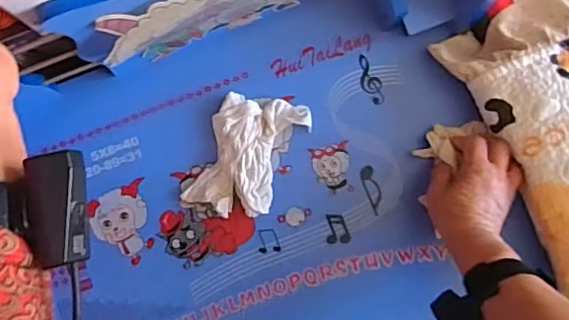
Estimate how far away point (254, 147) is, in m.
0.654
